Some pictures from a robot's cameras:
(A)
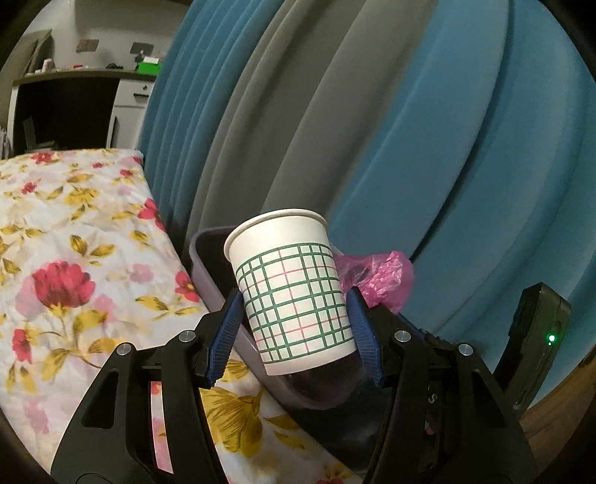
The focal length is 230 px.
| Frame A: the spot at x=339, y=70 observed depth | 0.268 m |
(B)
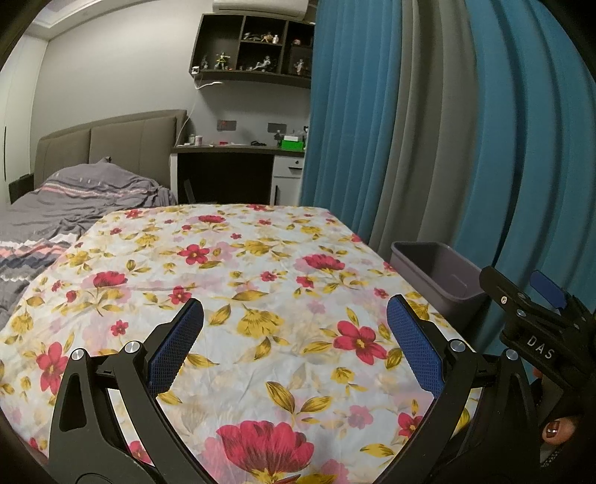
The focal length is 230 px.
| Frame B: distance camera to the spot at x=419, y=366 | 0.068 m |
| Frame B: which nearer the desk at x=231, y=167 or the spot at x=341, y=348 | the spot at x=341, y=348 |
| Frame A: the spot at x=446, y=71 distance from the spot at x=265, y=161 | 0.343 m |
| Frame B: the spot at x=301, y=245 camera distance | 0.532 m |
